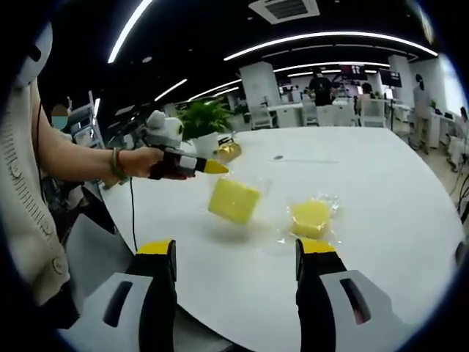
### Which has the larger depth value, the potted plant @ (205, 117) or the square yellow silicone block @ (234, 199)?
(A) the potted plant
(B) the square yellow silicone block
(A) the potted plant

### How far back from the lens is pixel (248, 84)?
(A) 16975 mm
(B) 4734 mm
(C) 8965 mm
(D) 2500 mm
(B) 4734 mm

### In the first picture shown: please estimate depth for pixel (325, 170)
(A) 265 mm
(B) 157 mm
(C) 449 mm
(C) 449 mm

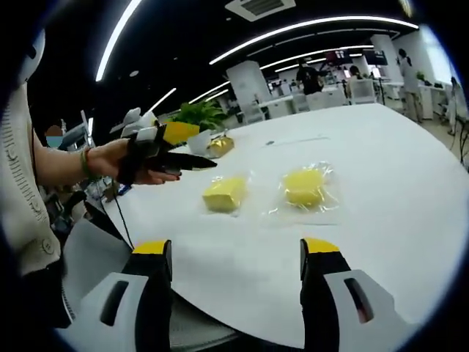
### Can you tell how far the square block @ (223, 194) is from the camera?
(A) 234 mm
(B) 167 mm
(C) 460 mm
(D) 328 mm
(D) 328 mm

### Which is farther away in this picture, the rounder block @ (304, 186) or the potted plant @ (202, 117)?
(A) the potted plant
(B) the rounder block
(A) the potted plant

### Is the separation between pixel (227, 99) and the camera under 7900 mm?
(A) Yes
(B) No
(A) Yes

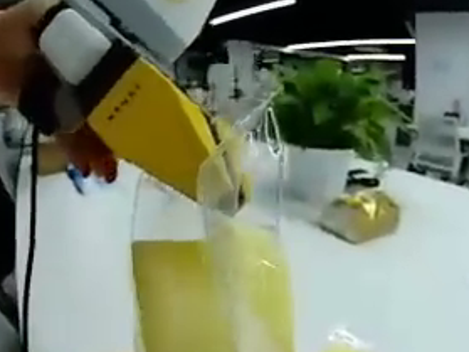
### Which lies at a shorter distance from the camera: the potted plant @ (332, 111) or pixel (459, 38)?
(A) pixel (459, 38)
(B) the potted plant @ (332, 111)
(B) the potted plant @ (332, 111)

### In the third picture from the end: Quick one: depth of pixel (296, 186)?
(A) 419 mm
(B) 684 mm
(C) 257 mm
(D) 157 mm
(A) 419 mm

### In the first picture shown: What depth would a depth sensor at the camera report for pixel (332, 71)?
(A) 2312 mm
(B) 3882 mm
(B) 3882 mm

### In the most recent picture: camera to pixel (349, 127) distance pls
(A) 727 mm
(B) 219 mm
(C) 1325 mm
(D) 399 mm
(A) 727 mm

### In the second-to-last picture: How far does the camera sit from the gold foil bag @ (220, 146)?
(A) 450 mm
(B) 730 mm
(B) 730 mm

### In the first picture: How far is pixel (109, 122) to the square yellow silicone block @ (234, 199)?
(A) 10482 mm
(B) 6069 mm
(B) 6069 mm

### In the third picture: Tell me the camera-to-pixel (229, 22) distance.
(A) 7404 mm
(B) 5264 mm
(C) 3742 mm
(B) 5264 mm

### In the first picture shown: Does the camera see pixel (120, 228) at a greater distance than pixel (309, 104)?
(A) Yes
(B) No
(B) No

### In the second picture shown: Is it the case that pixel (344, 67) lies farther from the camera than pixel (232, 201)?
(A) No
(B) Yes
(B) Yes

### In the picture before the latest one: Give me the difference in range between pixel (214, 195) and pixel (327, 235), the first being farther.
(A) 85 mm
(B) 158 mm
(B) 158 mm

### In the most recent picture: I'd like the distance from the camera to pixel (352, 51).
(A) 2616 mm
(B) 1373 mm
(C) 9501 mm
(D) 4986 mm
(D) 4986 mm

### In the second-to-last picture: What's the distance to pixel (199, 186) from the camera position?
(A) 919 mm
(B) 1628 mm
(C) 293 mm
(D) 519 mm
(D) 519 mm

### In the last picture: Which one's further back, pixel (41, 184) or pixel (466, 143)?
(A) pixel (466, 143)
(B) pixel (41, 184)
(A) pixel (466, 143)

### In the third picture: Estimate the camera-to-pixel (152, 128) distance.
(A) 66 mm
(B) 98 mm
(B) 98 mm

